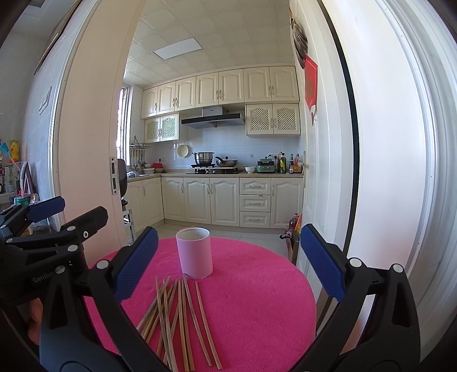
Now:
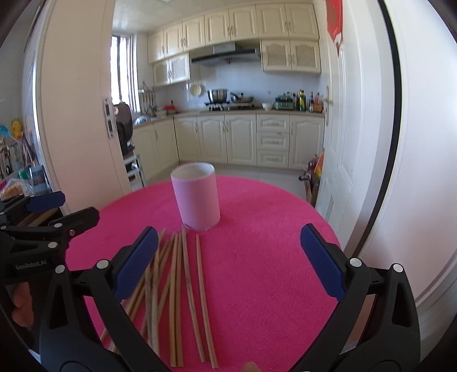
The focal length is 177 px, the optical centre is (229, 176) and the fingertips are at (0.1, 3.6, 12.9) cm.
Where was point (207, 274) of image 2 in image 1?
[206, 308]
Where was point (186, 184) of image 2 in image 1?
[188, 243]
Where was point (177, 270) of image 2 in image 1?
[183, 305]
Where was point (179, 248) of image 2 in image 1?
[182, 290]
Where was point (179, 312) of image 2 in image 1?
[188, 333]
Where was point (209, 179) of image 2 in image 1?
[206, 240]
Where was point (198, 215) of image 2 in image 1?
[196, 267]
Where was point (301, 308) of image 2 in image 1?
[280, 327]
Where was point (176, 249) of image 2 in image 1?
[181, 291]
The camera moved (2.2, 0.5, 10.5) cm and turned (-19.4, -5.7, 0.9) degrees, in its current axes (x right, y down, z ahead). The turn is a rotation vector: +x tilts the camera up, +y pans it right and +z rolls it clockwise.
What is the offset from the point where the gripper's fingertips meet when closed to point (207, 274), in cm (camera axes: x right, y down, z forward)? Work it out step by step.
In image 1: (206, 308)
Lens distortion: too large to triangulate
Estimated depth: about 22.5 cm
Right of the camera: about -3.2 cm
Down from the camera: about 14.1 cm
Offset = (right, down, depth) - fingertips = (-3.2, 14.1, 22.5) - (0.1, 3.6, 12.9) = (-3.3, 10.5, 9.6) cm
Between the fingers? no
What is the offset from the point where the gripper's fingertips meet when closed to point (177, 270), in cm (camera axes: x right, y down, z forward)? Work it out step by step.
In image 1: (183, 305)
Lens distortion: too large to triangulate
Estimated depth: about 21.7 cm
Right of the camera: about -7.4 cm
Down from the camera: about 13.2 cm
Offset = (right, down, depth) - fingertips = (-7.4, 13.2, 21.7) - (0.1, 3.6, 12.9) = (-7.5, 9.6, 8.8) cm
Between the fingers? no
